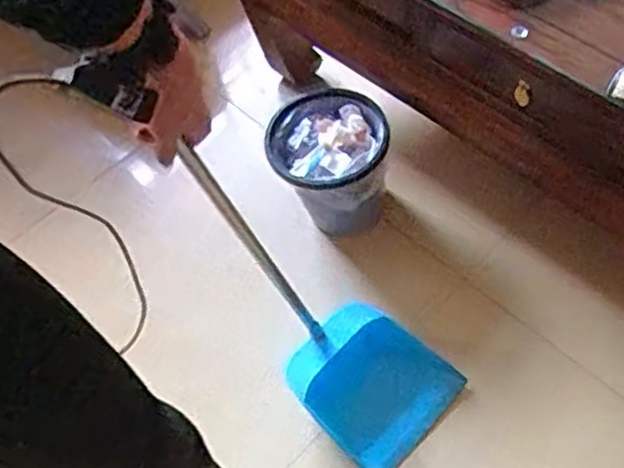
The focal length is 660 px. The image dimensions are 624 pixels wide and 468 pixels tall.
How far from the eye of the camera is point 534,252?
1.35 m

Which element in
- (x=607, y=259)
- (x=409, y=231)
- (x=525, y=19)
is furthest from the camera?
(x=409, y=231)

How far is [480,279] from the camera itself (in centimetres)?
138.0

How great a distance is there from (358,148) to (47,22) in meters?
0.88

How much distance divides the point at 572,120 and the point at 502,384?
556 millimetres

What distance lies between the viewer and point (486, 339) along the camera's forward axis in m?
1.31

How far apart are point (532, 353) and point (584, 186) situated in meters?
0.38

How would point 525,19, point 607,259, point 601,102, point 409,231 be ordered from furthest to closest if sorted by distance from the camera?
point 409,231 > point 607,259 > point 525,19 > point 601,102

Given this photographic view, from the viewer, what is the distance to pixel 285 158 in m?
1.35

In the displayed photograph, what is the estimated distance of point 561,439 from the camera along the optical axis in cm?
117.7

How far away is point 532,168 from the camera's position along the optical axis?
1.17m

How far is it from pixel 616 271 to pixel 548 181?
229mm

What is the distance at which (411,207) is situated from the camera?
1.49 m

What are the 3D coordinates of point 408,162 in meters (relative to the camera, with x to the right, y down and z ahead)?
(0.224, -0.165, 1.512)

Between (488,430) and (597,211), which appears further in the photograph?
(488,430)

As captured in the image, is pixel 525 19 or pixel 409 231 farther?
pixel 409 231

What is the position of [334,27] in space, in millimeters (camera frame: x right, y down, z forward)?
(53, -416, 1374)

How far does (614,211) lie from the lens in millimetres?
1071

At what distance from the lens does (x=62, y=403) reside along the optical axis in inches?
28.59

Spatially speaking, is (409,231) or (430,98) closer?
(430,98)

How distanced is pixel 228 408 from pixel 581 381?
0.68 m

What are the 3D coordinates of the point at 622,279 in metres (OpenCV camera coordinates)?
(0.601, 0.087, 1.191)

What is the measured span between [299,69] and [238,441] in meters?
0.94
